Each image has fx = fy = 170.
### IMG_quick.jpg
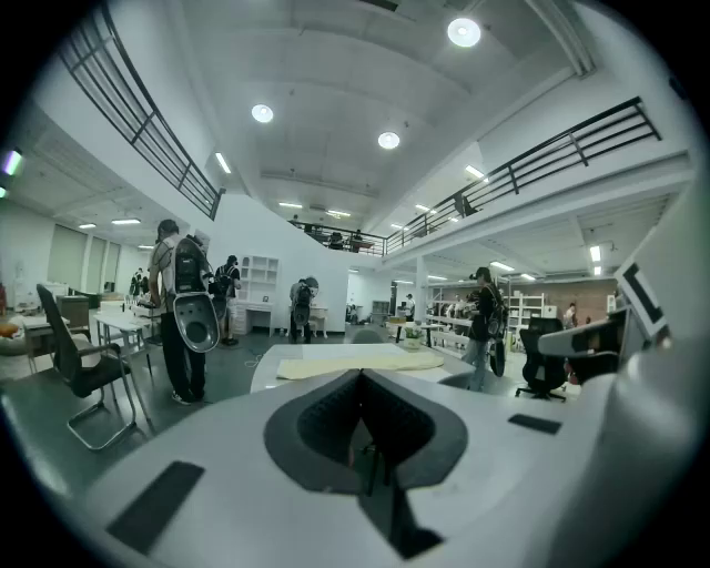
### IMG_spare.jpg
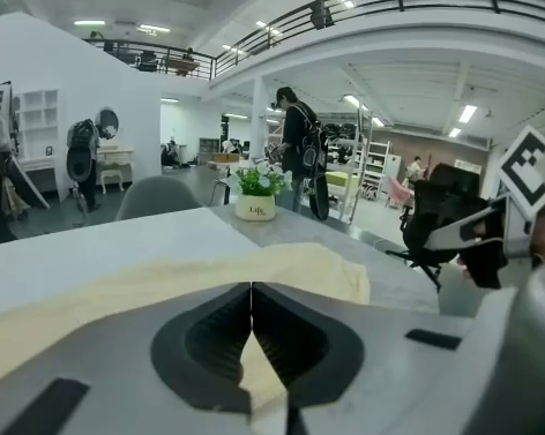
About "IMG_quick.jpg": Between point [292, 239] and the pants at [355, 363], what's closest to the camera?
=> the pants at [355, 363]
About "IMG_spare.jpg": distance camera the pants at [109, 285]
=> 0.22 meters
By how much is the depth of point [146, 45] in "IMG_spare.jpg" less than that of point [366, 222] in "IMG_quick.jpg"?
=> 6.70 meters
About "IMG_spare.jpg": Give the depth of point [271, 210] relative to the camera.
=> 0.54 meters
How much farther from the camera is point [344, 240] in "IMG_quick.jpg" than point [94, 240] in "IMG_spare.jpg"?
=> 6.47 meters
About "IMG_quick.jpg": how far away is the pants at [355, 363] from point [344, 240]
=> 6.33 meters
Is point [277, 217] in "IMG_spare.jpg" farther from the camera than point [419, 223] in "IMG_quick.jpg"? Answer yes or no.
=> no
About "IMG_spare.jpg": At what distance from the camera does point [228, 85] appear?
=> 3.71 meters
